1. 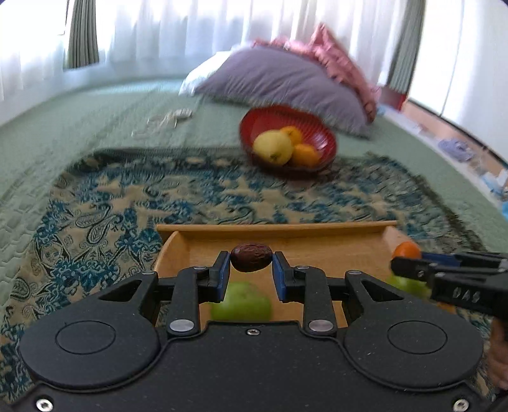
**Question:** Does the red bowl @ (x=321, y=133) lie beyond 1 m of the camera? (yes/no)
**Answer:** No.

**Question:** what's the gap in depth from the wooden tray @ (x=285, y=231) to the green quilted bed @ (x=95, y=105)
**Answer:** 0.478 m.

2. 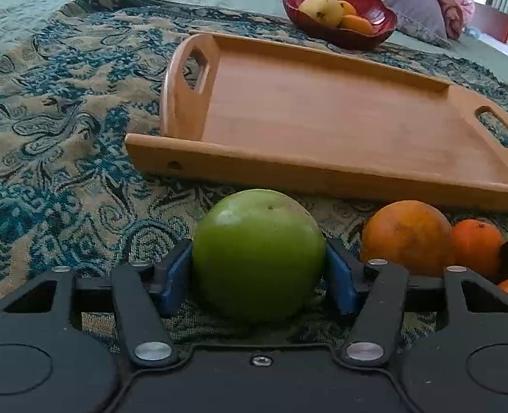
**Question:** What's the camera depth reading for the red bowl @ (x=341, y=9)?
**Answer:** 0.539 m.

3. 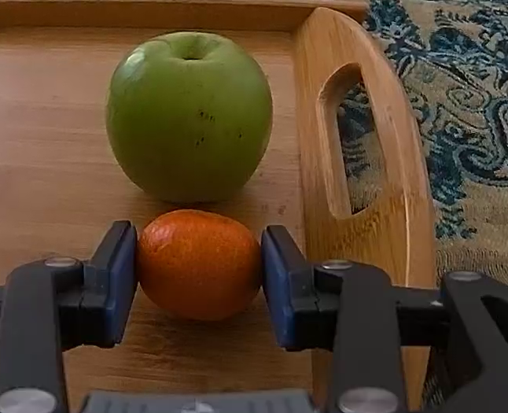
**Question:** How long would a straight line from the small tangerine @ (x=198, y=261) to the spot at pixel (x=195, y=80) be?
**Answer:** 0.067 m.

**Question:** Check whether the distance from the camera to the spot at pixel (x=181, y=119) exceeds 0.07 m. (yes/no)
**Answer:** Yes.

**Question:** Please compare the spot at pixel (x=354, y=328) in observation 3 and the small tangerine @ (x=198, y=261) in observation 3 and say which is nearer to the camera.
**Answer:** The spot at pixel (x=354, y=328) in observation 3.

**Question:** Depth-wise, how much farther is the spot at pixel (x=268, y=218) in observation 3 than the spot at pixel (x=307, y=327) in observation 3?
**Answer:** 0.103 m.

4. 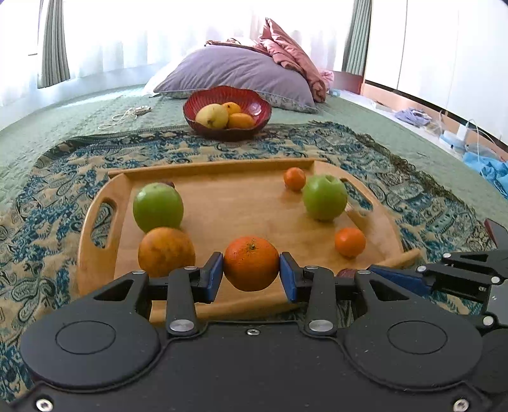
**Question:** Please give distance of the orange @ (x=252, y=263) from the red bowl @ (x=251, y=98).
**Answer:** 0.556 m.

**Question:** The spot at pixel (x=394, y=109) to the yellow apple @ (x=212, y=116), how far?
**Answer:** 1.318 m.

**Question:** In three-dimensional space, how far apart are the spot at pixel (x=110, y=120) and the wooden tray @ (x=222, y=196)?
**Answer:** 0.596 m.

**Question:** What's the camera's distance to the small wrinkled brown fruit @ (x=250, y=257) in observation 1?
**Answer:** 0.150 m.

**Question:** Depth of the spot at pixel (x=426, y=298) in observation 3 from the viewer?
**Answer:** 0.094 m.

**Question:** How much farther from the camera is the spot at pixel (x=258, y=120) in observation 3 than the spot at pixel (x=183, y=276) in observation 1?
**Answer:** 0.089 m.

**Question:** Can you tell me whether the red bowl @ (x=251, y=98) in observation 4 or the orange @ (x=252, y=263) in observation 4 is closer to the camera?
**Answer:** The orange.

